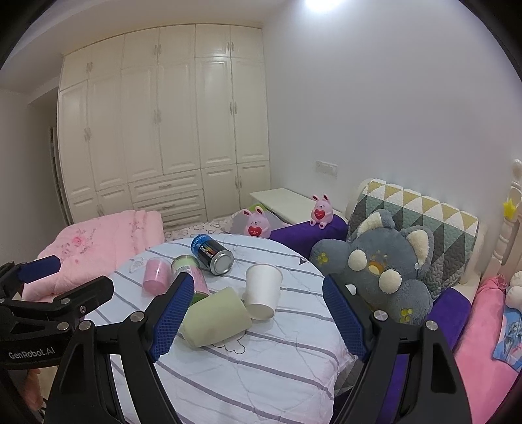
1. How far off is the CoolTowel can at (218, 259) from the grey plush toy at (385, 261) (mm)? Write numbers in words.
Six hundred fourteen millimetres
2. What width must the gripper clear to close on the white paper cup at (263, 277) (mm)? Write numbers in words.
Sixty millimetres
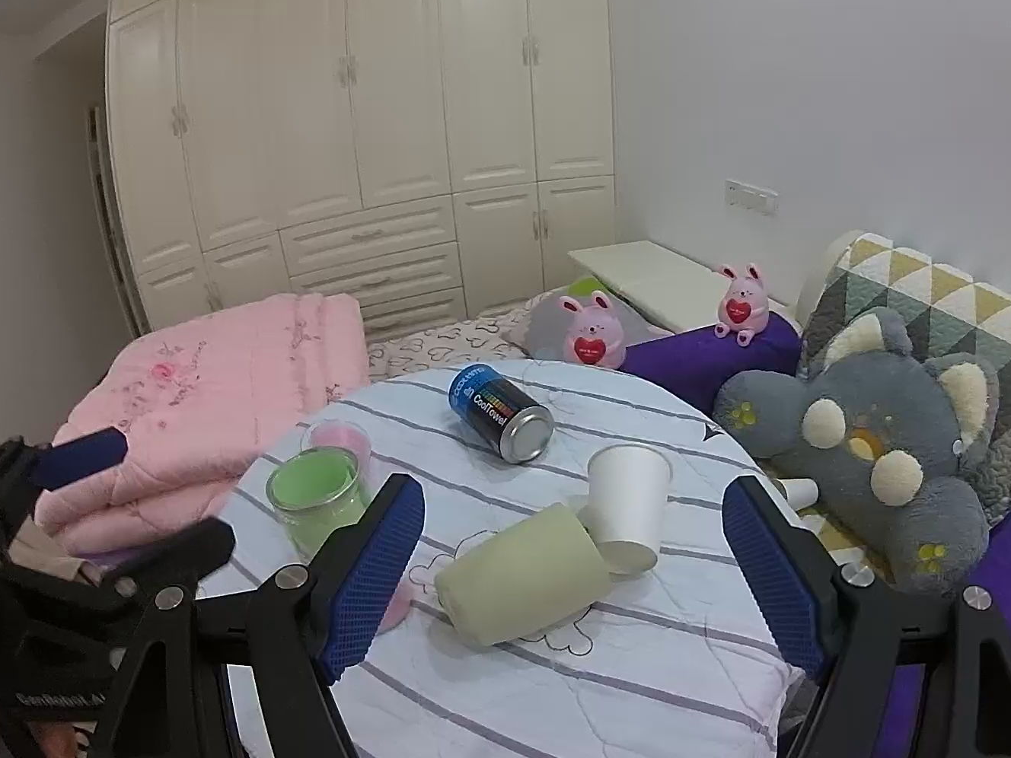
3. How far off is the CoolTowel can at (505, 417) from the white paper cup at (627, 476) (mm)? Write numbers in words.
One hundred thirty-nine millimetres
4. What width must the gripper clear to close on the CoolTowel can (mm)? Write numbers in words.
Fifty-nine millimetres
